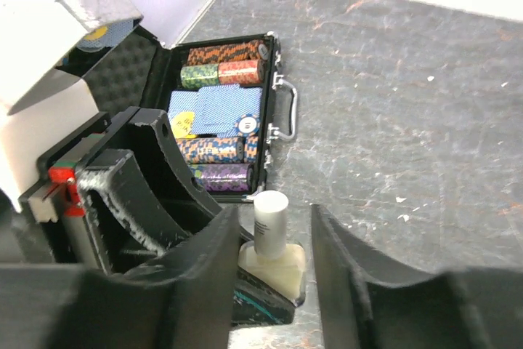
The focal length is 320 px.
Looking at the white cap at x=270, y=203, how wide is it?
My estimate is 1.4 cm.
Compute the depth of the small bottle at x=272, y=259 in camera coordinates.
It's 15.3 cm away.
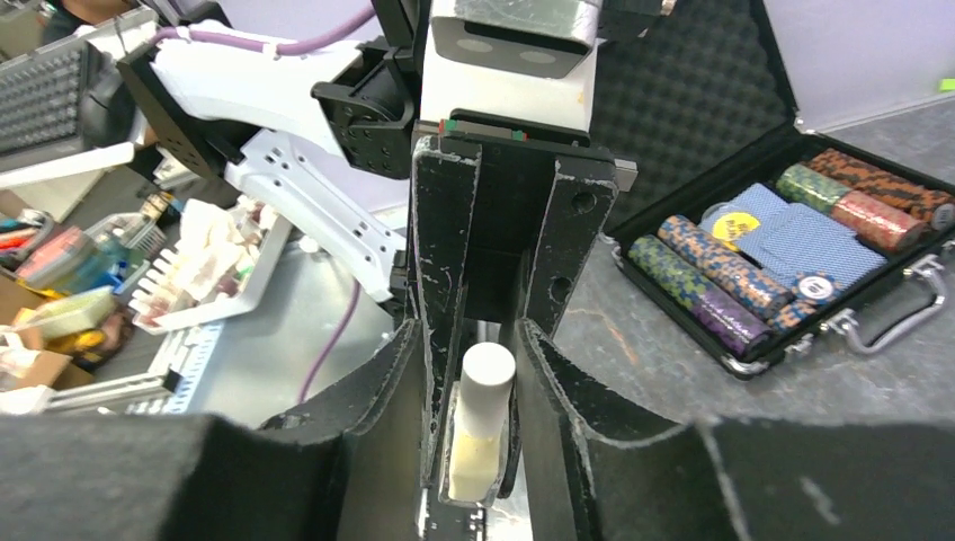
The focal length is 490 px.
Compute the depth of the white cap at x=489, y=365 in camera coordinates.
It's 13.9 cm away.
